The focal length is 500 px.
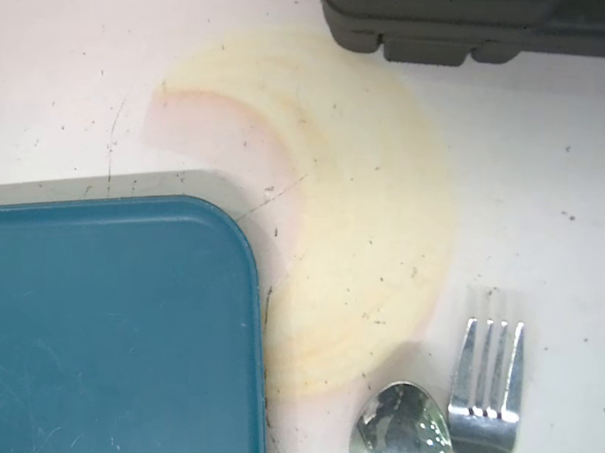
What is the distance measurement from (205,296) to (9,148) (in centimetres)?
12.7

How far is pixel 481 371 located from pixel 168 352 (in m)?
0.12

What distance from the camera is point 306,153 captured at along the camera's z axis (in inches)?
8.58

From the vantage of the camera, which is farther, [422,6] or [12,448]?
[12,448]

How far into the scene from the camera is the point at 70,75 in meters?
0.23

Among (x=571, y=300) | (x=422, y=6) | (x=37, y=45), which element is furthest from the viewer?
(x=37, y=45)

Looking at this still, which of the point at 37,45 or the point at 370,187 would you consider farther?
the point at 37,45

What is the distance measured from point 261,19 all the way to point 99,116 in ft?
0.29

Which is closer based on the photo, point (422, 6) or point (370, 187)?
point (422, 6)

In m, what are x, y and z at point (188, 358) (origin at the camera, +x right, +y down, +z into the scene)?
(-0.051, 0.054, 0.213)

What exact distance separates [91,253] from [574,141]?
20.2 cm

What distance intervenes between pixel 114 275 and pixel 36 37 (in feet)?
0.41

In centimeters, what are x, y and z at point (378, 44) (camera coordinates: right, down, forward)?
(2.7, -6.6, 20.3)

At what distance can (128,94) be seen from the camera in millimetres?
228

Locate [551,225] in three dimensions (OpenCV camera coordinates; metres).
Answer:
(0.089, -0.001, 0.208)

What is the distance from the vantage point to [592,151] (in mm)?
209

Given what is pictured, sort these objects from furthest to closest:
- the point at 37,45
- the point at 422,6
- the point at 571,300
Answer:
the point at 37,45, the point at 571,300, the point at 422,6

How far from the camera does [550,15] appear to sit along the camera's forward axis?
0.544ft

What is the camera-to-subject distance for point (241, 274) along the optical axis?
0.698 ft

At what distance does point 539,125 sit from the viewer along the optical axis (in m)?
0.21

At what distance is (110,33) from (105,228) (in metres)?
0.09

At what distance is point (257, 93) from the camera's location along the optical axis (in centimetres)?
22.2

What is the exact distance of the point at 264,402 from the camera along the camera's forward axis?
20.5 cm
